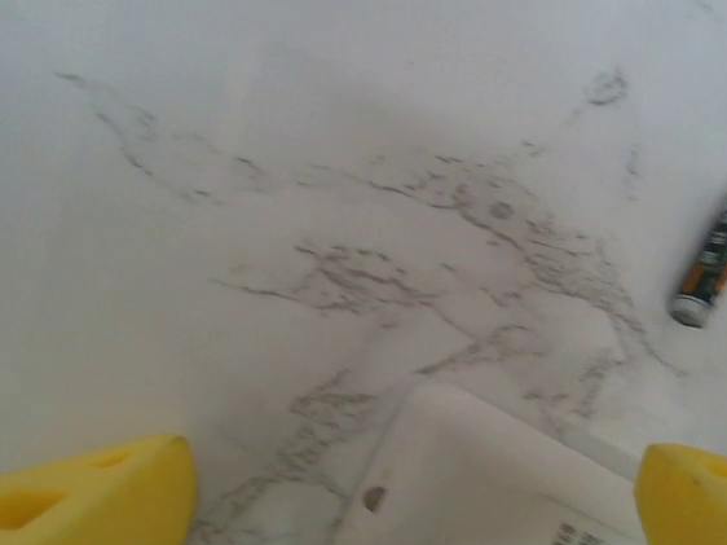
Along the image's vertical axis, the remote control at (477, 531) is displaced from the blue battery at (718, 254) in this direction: down.
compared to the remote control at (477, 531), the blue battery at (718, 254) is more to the right in this shot.
